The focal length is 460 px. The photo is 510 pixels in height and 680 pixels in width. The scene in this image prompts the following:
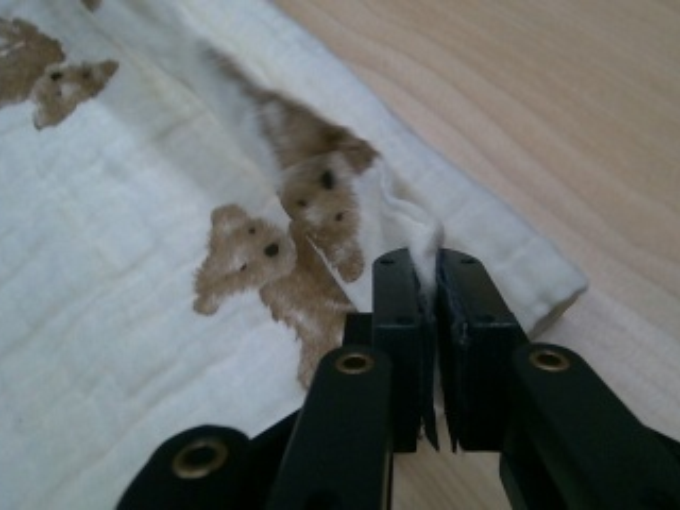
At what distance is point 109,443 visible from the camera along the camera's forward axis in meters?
0.135

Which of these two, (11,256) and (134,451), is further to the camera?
(11,256)

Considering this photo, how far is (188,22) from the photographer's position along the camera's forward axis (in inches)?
7.25

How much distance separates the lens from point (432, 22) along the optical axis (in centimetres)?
18.3

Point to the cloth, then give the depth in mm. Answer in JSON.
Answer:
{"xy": [94, 245], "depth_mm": 158}

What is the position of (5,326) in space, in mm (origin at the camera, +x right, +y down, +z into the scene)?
(-106, 23, 157)

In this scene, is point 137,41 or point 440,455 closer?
point 440,455

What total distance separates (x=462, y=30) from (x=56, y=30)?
0.563ft

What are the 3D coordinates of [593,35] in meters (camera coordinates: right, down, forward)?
(0.097, -0.084, 0.167)

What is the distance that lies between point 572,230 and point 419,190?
2.04 inches

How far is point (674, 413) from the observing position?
0.371ft

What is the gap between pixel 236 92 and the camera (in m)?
0.169

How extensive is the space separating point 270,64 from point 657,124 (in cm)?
13.7

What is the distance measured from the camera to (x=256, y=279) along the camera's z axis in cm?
13.6

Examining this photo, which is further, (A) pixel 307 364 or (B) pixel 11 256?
(B) pixel 11 256

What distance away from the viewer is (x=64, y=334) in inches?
5.96

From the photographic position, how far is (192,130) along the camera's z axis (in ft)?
0.572

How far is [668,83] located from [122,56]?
0.691ft
